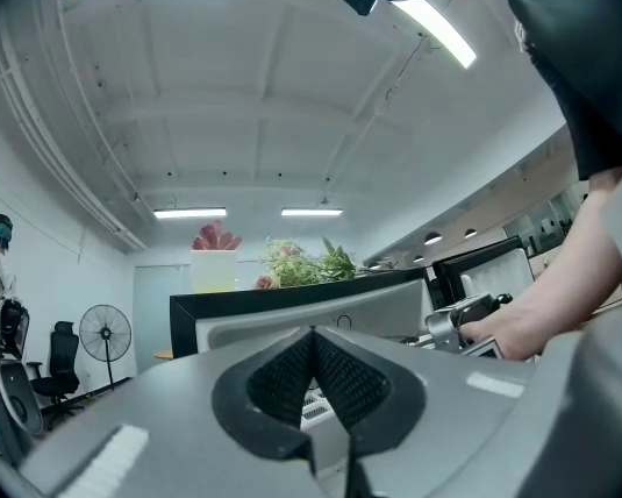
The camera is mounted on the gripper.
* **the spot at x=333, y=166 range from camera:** 3.61 metres
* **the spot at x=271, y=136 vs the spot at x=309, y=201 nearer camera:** the spot at x=271, y=136
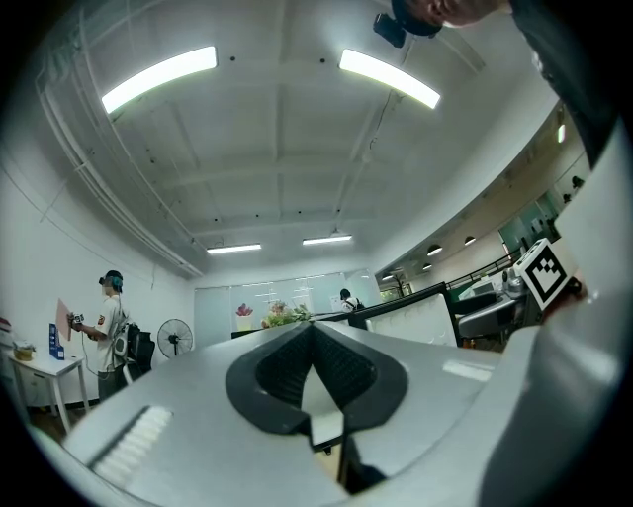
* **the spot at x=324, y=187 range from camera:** 3.41 metres
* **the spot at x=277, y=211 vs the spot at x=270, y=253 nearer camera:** the spot at x=277, y=211
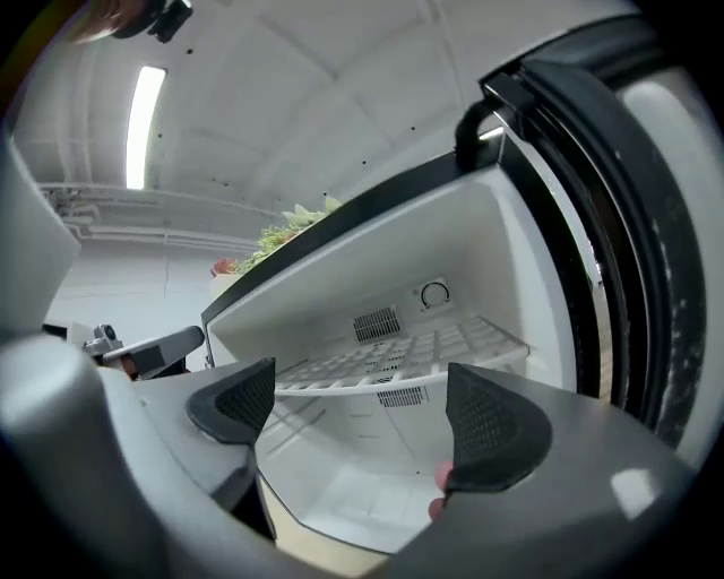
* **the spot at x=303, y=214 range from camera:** 0.19 metres
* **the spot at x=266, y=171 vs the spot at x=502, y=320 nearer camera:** the spot at x=502, y=320
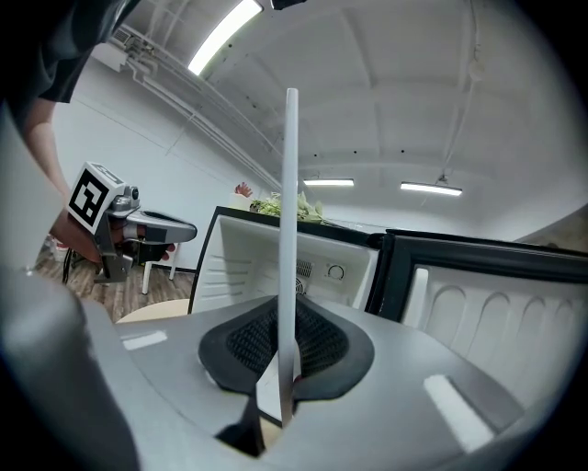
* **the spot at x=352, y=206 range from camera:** 4.24 metres
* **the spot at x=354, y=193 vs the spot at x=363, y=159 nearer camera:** the spot at x=363, y=159
